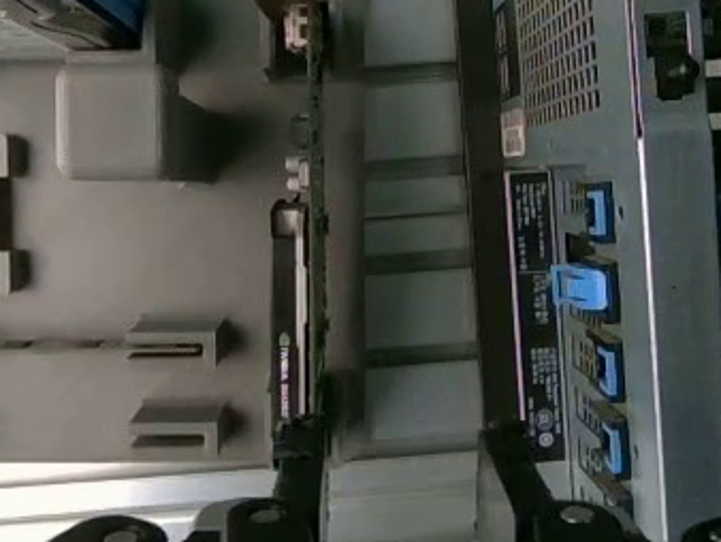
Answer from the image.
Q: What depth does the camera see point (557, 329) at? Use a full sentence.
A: The estimated depth of point (557, 329) from the camera is 34.6 centimetres.
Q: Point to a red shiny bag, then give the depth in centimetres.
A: This photo doesn't show any red shiny bag.
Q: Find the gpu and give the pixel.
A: (297, 284)
